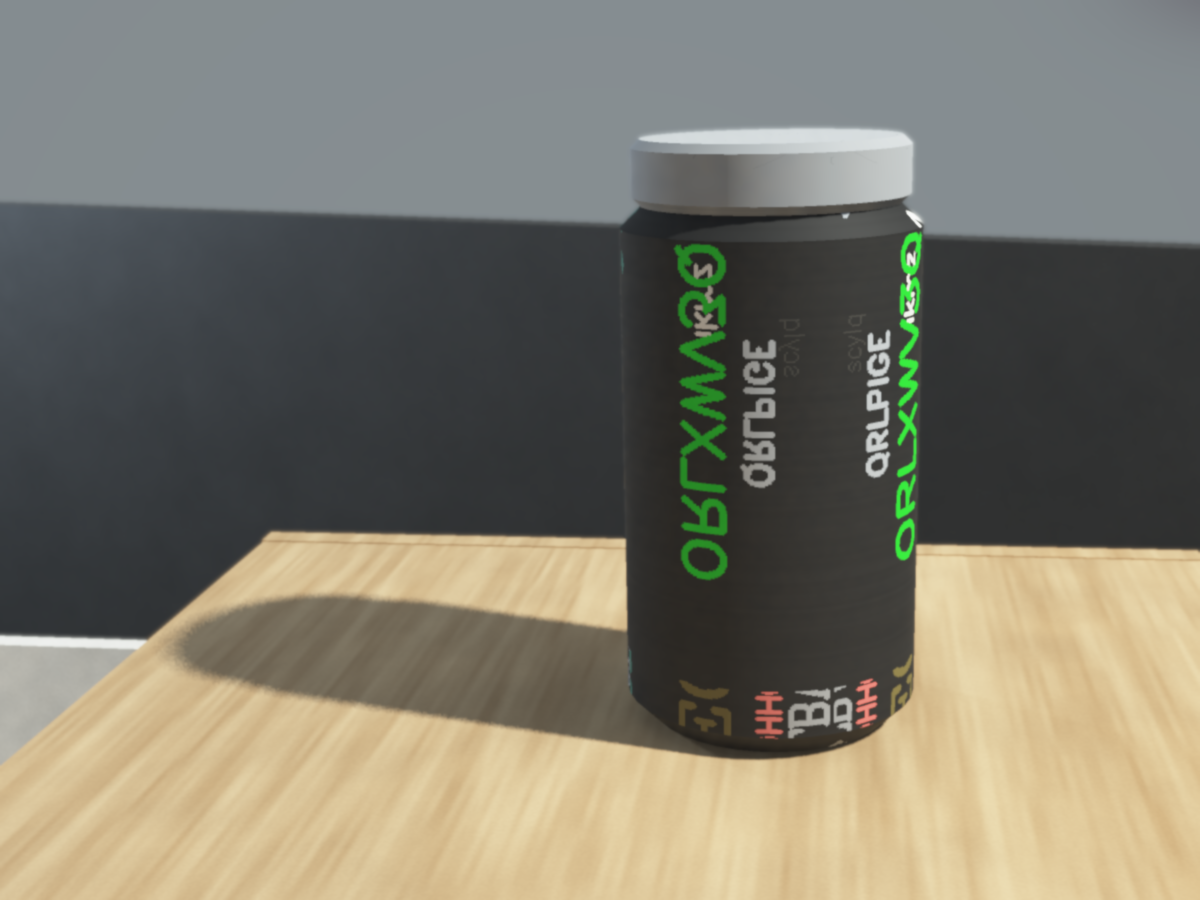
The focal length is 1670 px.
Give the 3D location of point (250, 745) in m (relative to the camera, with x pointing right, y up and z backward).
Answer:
(-0.082, -0.070, -0.393)

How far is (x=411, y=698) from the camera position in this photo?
1.376 feet

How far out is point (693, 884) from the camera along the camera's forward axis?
1.061 feet

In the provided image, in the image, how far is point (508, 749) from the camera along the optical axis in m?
0.39

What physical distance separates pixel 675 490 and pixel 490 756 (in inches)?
2.97

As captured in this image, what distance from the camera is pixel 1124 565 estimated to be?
0.51 m

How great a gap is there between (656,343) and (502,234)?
60.5 centimetres

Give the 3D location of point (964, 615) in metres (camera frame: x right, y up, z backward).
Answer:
(0.103, -0.047, -0.470)

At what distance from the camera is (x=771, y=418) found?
35.8cm

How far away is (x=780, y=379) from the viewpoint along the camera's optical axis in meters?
0.36

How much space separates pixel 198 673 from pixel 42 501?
81.7 centimetres

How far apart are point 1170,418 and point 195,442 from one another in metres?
0.63

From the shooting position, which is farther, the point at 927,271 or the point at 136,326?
the point at 136,326

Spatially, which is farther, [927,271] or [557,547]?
[927,271]

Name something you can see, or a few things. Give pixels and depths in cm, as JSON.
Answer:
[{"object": "jar", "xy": [771, 432], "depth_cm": 35.9}]

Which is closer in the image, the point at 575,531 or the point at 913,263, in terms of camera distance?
the point at 913,263

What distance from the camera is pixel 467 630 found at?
0.47 metres

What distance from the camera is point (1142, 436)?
805 mm
